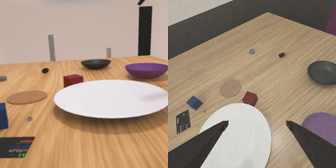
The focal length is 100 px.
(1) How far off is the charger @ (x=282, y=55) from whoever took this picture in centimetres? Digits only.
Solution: 53.6
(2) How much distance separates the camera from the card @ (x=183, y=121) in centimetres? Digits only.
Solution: 44.1
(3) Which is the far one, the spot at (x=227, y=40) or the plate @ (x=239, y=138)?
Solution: spot at (x=227, y=40)
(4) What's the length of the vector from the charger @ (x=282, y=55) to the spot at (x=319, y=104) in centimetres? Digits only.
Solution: 29.8
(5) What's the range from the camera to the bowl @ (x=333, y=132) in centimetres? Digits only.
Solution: 30.6
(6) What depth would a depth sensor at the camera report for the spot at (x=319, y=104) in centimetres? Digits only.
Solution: 36.7
